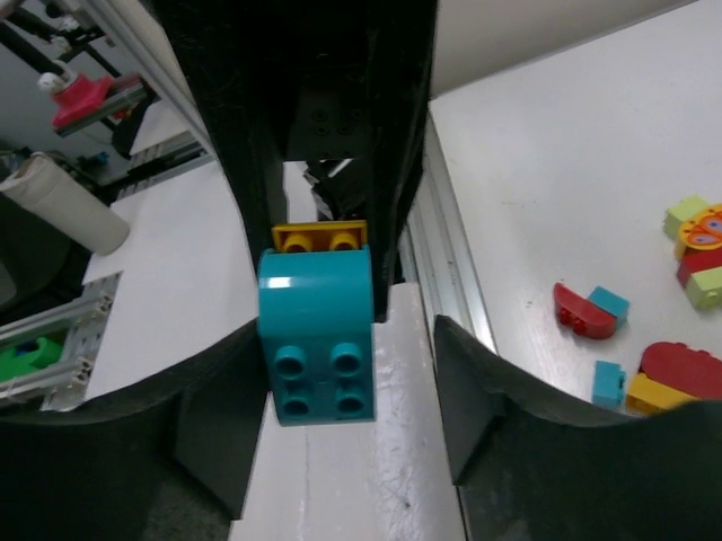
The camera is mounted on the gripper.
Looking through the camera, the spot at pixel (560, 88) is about 24.6 inches away.
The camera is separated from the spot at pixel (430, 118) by 27.5 inches.
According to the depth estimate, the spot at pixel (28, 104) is 84.5 inches from the camera.
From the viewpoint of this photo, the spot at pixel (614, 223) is 18.8 inches away.
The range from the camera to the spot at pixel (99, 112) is 47.3 inches.
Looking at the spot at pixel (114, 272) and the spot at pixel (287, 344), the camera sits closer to the spot at pixel (287, 344).
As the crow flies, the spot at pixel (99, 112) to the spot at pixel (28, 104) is 54.4 inches.
